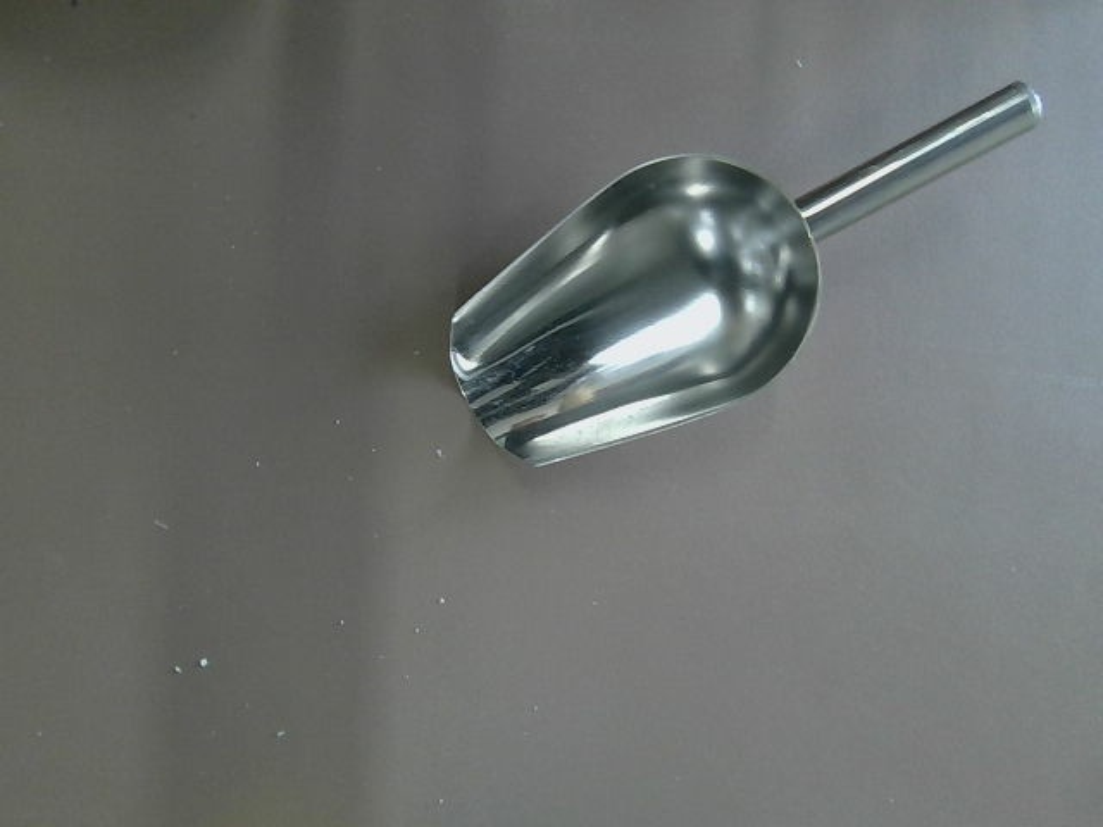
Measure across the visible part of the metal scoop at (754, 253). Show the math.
Real size ≈ 8.1 cm
Edges: (689, 155), (807, 332)
Apparent size = √((807 - 689)² + (332 - 155)²) = 213 px
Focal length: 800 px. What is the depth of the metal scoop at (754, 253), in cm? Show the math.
Distance from the camera = focal length × real size / apparent size = 800 × 8.1 / 213 = 30.4 cm
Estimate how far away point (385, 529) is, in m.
0.339
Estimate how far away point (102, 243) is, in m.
0.328
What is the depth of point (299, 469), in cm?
33.6
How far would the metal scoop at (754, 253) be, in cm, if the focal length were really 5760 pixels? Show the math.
Distance from the camera = focal length × real size / apparent size = 5760 × 8.1 / 213 = 219.0 cm
